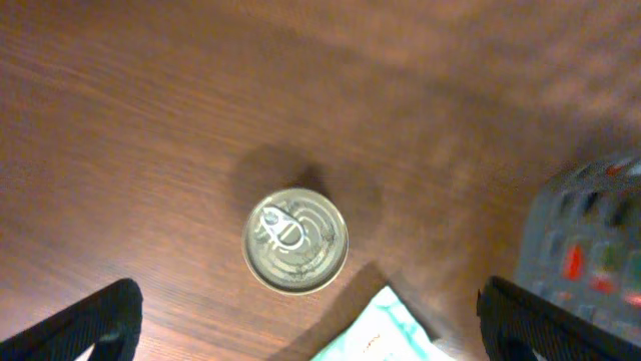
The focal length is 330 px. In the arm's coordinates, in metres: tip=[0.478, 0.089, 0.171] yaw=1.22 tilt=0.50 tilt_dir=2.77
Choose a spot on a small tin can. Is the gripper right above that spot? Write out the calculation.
Small tin can: pixel (294, 234)
Going straight down, the gripper lands at: (317, 236)
Gap right in the image ≈ -0.016 m
Gap up in the image ≈ 0.001 m
Image right, in the arm's axes = (cos(yaw), sin(yaw)) = (cos(1.22), sin(1.22)) = (0.344, 0.939)
Image up, in the arm's axes = (-sin(yaw), cos(yaw)) = (-0.939, 0.344)
Move = gap right × image right + gap up × image up = -0.016 × (0.344, 0.939) + 0.001 × (-0.939, 0.344) = (-0.006, -0.015) m
Target = tip + move = (0.478, 0.089) + (-0.006, -0.015) = (0.472, 0.074) m
Length of the move = √((-0.006)² + (-0.015)²) = 0.016 m
Lined up (within 0.02 m)? 0.016 < 0.02, so yes
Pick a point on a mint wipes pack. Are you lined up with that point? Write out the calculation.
Mint wipes pack: pixel (386, 336)
Going straight down, the gripper lands at: (317, 236)
Gap right in the image ≈ 0.052 m
Gap up in the image ≈ -0.076 m
Image right, in the arm's axes = (cos(yaw), sin(yaw)) = (cos(1.22), sin(1.22)) = (0.344, 0.939)
Image up, in the arm's axes = (-sin(yaw), cos(yaw)) = (-0.939, 0.344)
Move = gap right × image right + gap up × image up = 0.052 × (0.344, 0.939) + (-0.076) × (-0.939, 0.344) = (0.089, 0.023) m
Target = tip + move = (0.478, 0.089) + (0.089, 0.023) = (0.567, 0.112) m
Length of the move = √(0.089² + 0.023²) = 0.092 m
Lined up (within 0.02 m)? 0.092 ≥ 0.02, so no
